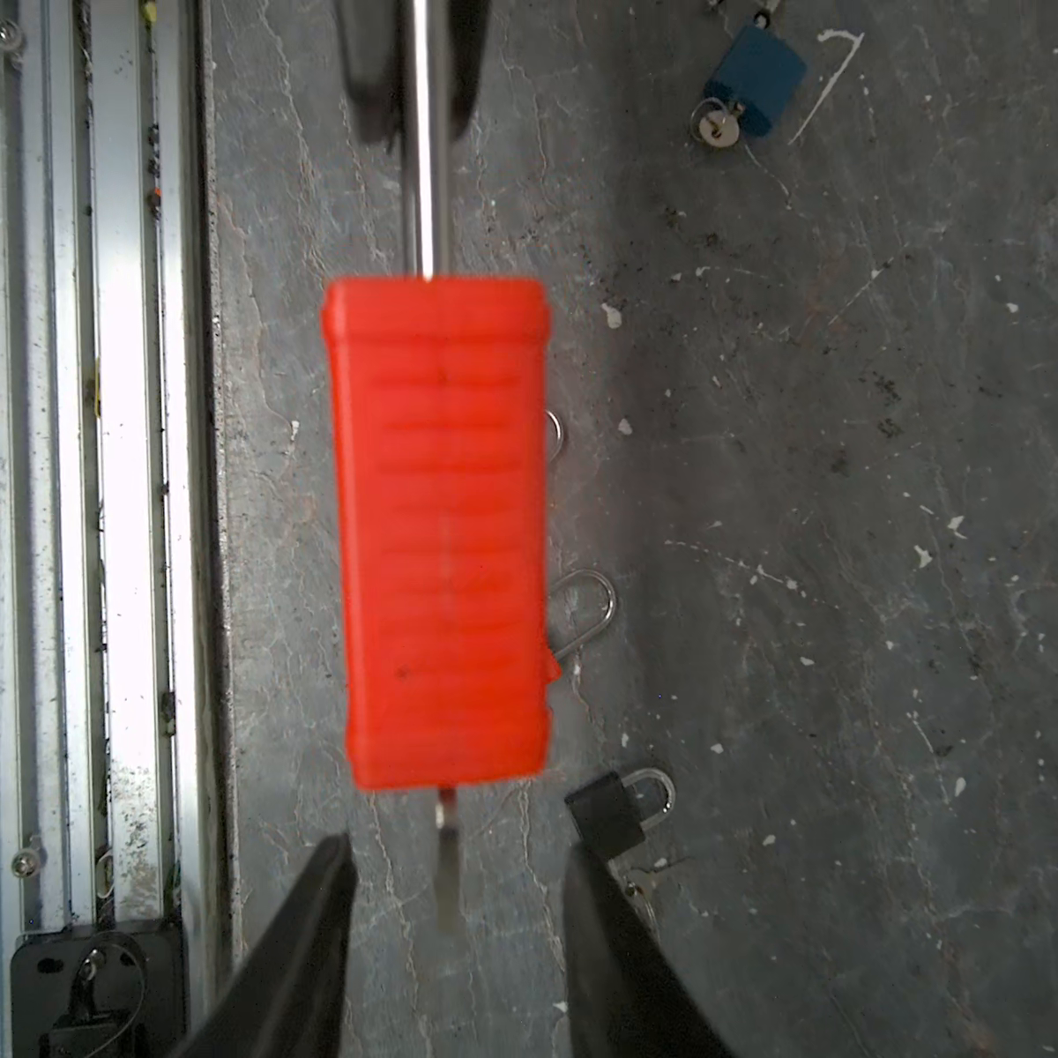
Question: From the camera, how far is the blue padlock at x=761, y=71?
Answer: Depth: 29.1 centimeters.

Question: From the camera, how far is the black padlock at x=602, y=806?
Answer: Depth: 28.1 centimeters.

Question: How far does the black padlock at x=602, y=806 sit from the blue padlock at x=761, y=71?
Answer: Roughly 34.2 centimeters in a straight line.

